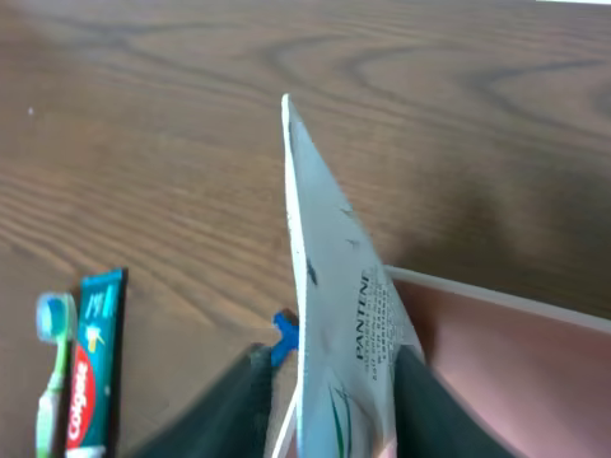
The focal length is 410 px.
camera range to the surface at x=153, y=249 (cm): 33.3
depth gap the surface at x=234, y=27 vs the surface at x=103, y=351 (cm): 13.8
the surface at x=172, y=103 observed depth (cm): 39.9
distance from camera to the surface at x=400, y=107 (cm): 33.5
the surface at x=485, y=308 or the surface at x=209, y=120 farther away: surface at x=209, y=120
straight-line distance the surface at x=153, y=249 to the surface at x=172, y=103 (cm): 15.1
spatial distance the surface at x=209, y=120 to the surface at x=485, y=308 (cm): 28.9
